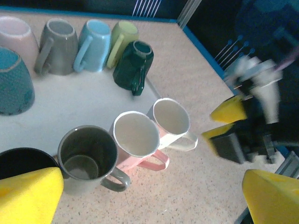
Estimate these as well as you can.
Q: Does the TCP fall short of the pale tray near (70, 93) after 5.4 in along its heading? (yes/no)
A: yes
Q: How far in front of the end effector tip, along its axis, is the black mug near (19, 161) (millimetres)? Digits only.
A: 110
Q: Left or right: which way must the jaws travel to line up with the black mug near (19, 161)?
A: left
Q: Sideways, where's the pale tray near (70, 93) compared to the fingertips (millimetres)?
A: left: 184
